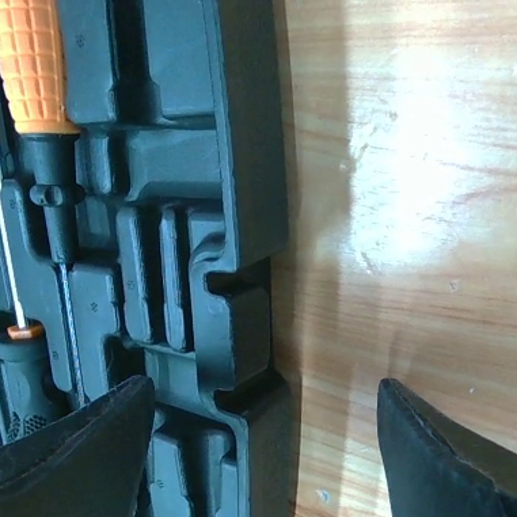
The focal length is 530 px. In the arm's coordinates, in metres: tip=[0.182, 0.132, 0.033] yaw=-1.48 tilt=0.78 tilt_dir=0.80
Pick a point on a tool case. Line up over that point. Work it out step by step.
Tool case: pixel (174, 102)
Spot straight below the gripper: (263, 391)
Offset right in the picture ≈ -0.024 m
Offset up in the picture ≈ 0.077 m
Picture right, in the arm's axes = (cos(yaw), sin(yaw)) = (cos(-1.48), sin(-1.48)) = (0.091, -0.996)
Picture up, in the arm's axes = (-sin(yaw), cos(yaw)) = (0.996, 0.091)
Move = offset right × picture right + offset up × picture up = -0.024 × (0.091, -0.996) + 0.077 × (0.996, 0.091) = (0.075, 0.031) m
Target = tip + move = (0.182, 0.132) + (0.075, 0.031) = (0.257, 0.163) m
Length of the move = √(0.075² + 0.031²) = 0.081 m
Lined up before moving (within 0.02 m)? 0.081 ≥ 0.02, so no
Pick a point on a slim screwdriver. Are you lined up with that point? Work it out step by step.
Slim screwdriver: pixel (26, 30)
Spot straight below the gripper: (263, 391)
Offset right in the picture ≈ -0.076 m
Offset up in the picture ≈ 0.099 m
Picture right, in the arm's axes = (cos(yaw), sin(yaw)) = (cos(-1.48), sin(-1.48)) = (0.091, -0.996)
Picture up, in the arm's axes = (-sin(yaw), cos(yaw)) = (0.996, 0.091)
Move = offset right × picture right + offset up × picture up = -0.076 × (0.091, -0.996) + 0.099 × (0.996, 0.091) = (0.092, 0.085) m
Target = tip + move = (0.182, 0.132) + (0.092, 0.085) = (0.274, 0.217) m
Length of the move = √(0.092² + 0.085²) = 0.125 m
Lined up (within 0.02 m)? 0.125 ≥ 0.02, so no
